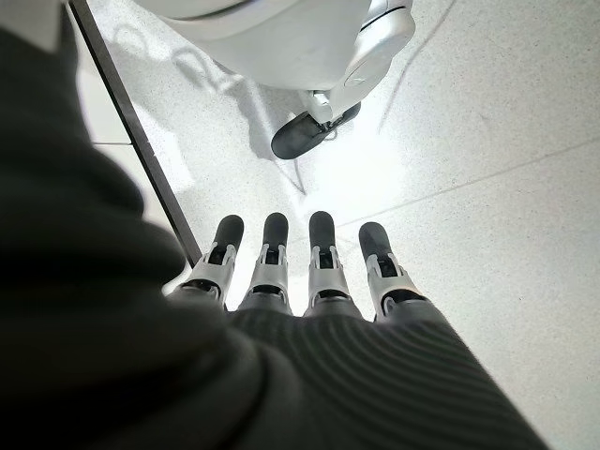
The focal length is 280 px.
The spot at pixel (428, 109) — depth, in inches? About 20.2 in.
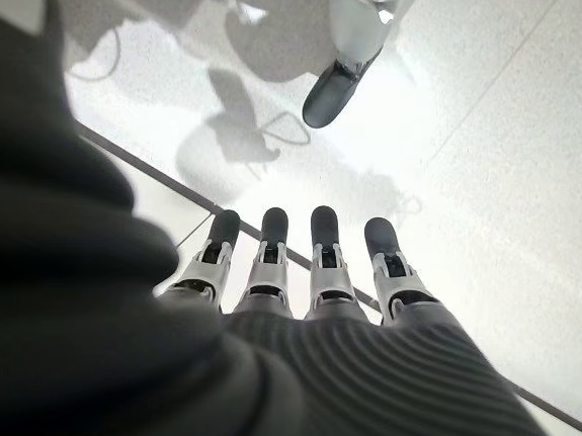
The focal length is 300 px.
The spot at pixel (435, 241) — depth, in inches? About 24.1 in.
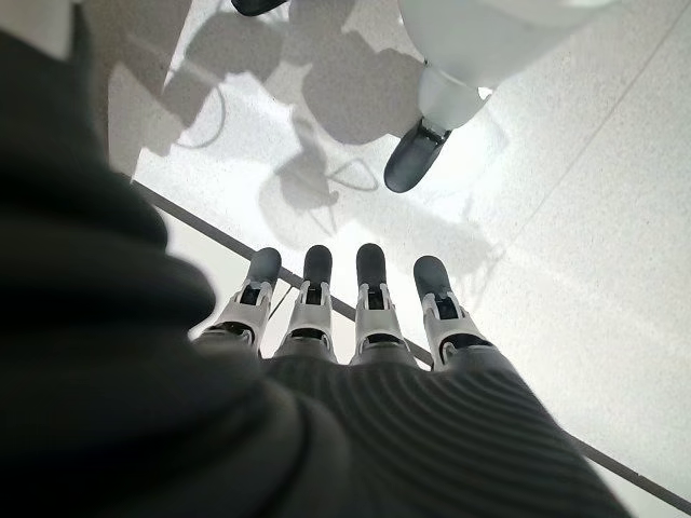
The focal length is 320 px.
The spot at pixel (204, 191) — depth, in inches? About 24.2 in.
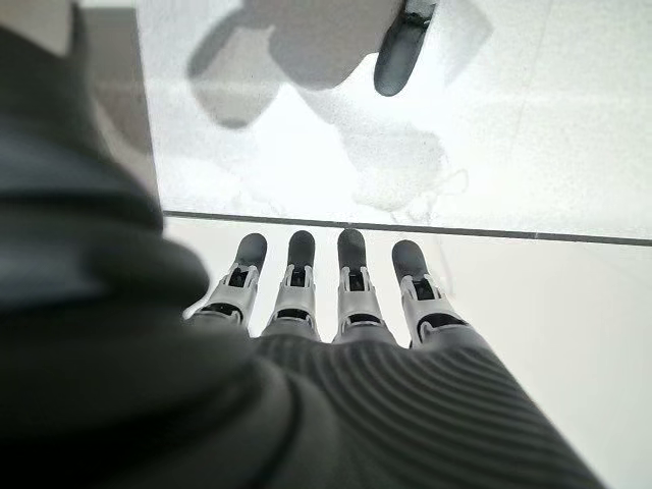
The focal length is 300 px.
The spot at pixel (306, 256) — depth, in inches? About 6.0 in.
